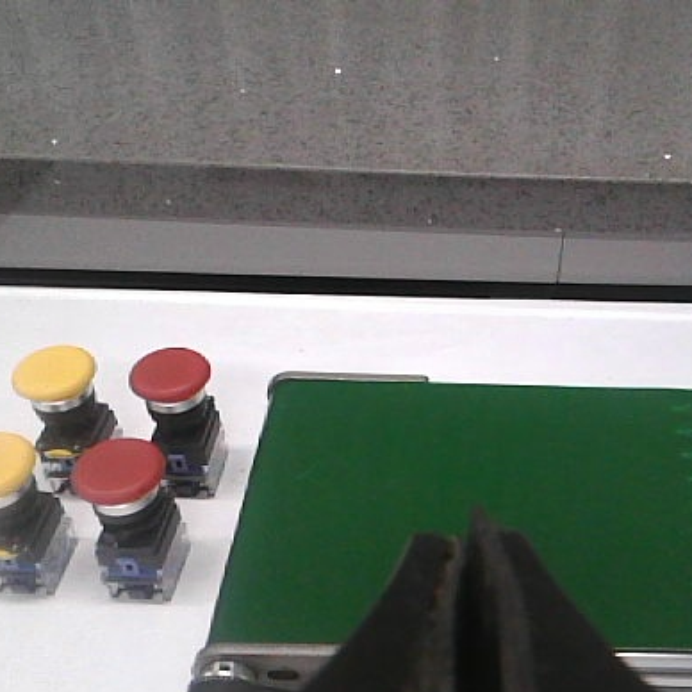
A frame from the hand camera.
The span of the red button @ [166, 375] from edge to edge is 4 cm.
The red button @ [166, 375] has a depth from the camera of 43 cm.
